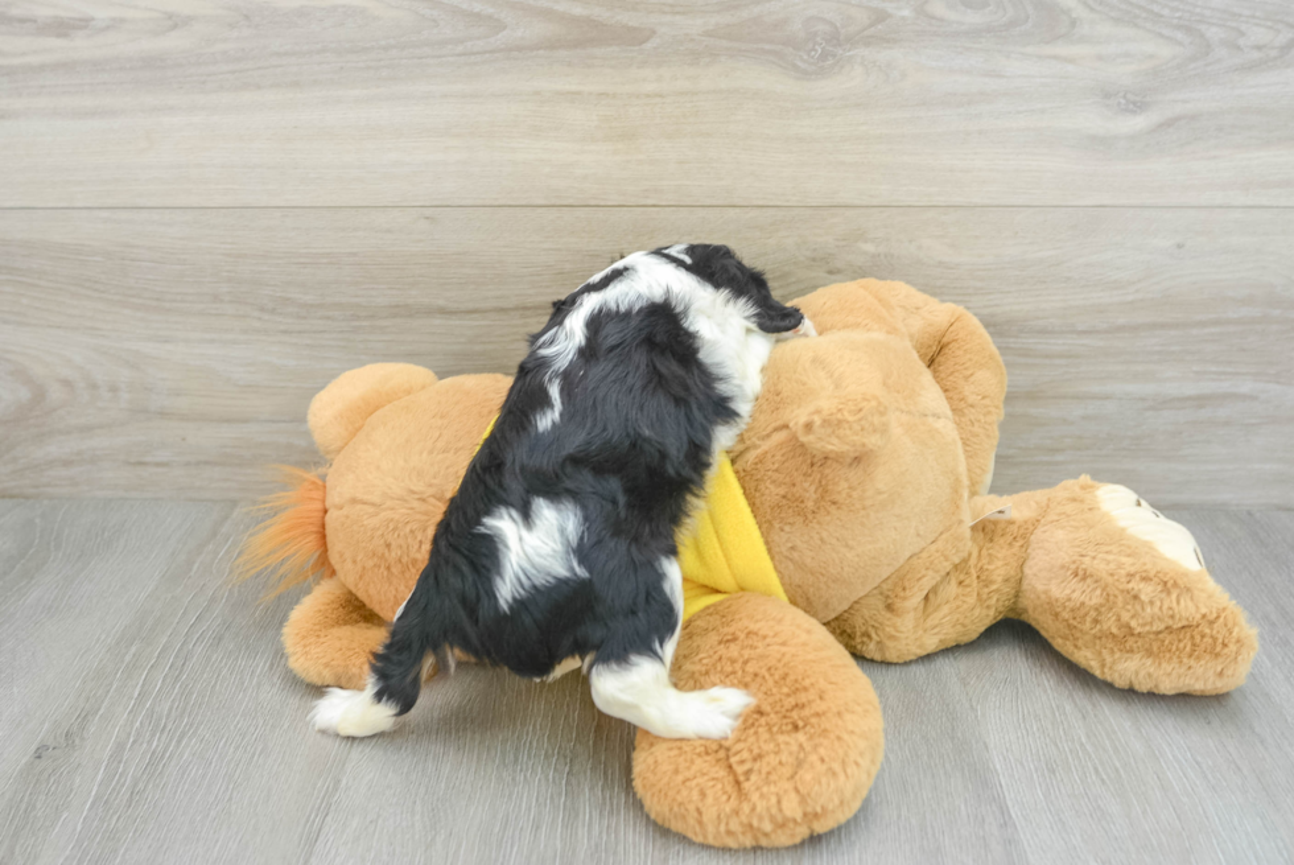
### Please report the distance between the lens and the brown plush bear seen at column 829, row 550. I need it in m. A rough figure will do. Tell me briefly.
That's 0.73 metres.

### I need to know: is point column 485, row 79 nearer the camera than the black and white puppy seen at column 593, row 498 is? (yes/no)
no

### Let me know the depth of point column 383, row 53. I need it in m. A rough figure will do. Tell me briefly.
0.86 metres, roughly.

